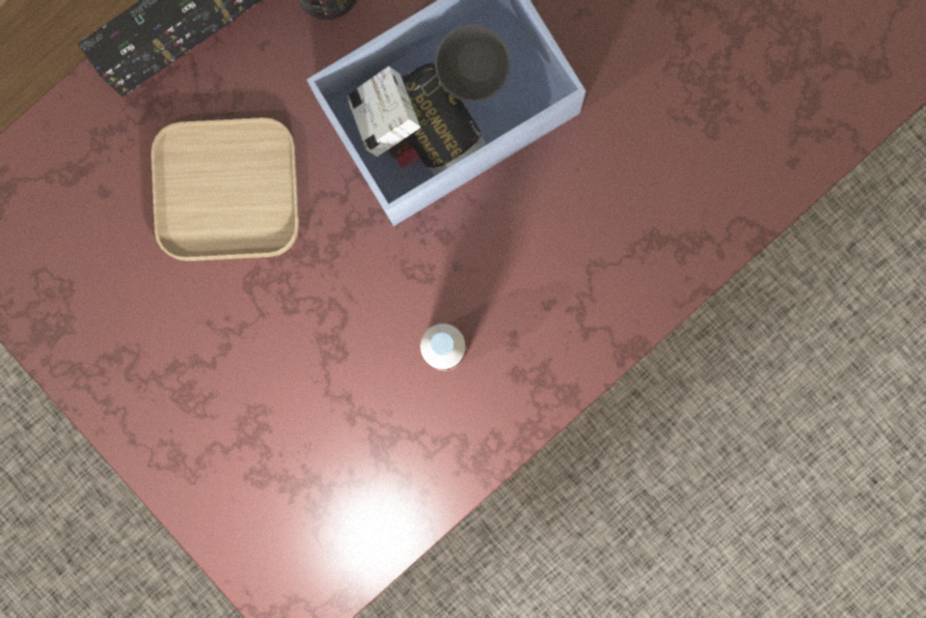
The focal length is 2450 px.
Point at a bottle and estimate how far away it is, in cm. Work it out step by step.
Location: (443, 347)
Edges: (433, 327), (454, 368)
Size in the image = √((454 − 433)² + (368 − 327)²) = 46 px
Real size ≈ 6.3 cm
Depth = focal length × real size / size in the image = 2450 × 6.3 / 46 = 335.5 cm
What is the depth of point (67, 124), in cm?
339.3
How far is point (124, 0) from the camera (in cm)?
396.0
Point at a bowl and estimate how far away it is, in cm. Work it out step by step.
Location: (472, 63)
Edges: (472, 24), (472, 101)
Size in the image = 101 − 24 = 77 px
Real size ≈ 10.1 cm
Depth = focal length × real size / size in the image = 2450 × 10.1 / 77 = 321.4 cm
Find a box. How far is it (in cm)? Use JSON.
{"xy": [383, 111], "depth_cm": 319.1}
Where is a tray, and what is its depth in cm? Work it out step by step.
Location: (225, 189)
Edges: (153, 192), (296, 185)
Size in the image = √((296 − 153)² + (192 − 185)²) = 143 px
Real size ≈ 19.7 cm
Depth = focal length × real size / size in the image = 2450 × 19.7 / 143 = 337.5 cm
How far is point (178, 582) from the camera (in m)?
4.155
